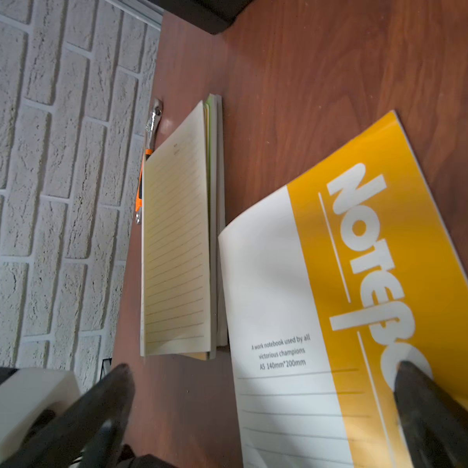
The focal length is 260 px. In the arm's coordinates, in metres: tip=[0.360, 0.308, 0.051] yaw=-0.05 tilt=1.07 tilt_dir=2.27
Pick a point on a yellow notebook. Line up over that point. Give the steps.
Yellow notebook: pixel (350, 296)
Going straight down, the gripper lands at: (335, 363)
Offset right in the picture ≈ 0.010 m
Offset up in the picture ≈ 0.028 m
Picture right, in the arm's axes = (cos(yaw), sin(yaw)) = (cos(-0.05), sin(-0.05)) = (0.999, -0.050)
Picture up, in the arm's axes = (-sin(yaw), cos(yaw)) = (0.050, 0.999)
Move = offset right × picture right + offset up × picture up = 0.010 × (0.999, -0.050) + 0.028 × (0.050, 0.999) = (0.011, 0.027) m
New position = tip + move = (0.360, 0.308) + (0.011, 0.027) = (0.371, 0.335) m
Distance to move = √(0.011² + 0.027²) = 0.029 m
Lined up to begin with (within 0.02 m)? 0.029 ≥ 0.02, so no
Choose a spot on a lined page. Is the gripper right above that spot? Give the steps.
Lined page: pixel (176, 286)
Going straight down, the gripper lands at: (335, 363)
Offset right in the picture ≈ -0.153 m
Offset up in the picture ≈ 0.034 m
Picture right, in the arm's axes = (cos(yaw), sin(yaw)) = (cos(-0.05), sin(-0.05)) = (0.999, -0.050)
Picture up, in the arm's axes = (-sin(yaw), cos(yaw)) = (0.050, 0.999)
Move = offset right × picture right + offset up × picture up = -0.153 × (0.999, -0.050) + 0.034 × (0.050, 0.999) = (-0.151, 0.042) m
New position = tip + move = (0.360, 0.308) + (-0.151, 0.042) = (0.209, 0.350) m
Distance to move = √((-0.151)² + 0.042²) = 0.157 m
Lined up (within 0.02 m)? 0.157 ≥ 0.02, so no
